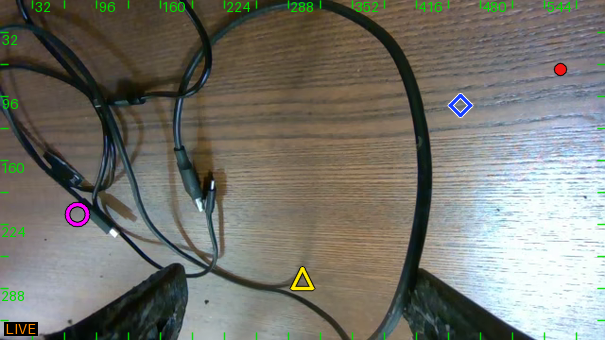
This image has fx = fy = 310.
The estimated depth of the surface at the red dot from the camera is 12.5 cm.
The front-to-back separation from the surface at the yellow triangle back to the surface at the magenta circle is 4.7 cm.
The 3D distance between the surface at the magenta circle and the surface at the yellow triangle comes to 21.4 cm.
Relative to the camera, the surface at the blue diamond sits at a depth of 14.2 cm.
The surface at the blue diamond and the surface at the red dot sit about 3.9 cm from each other.
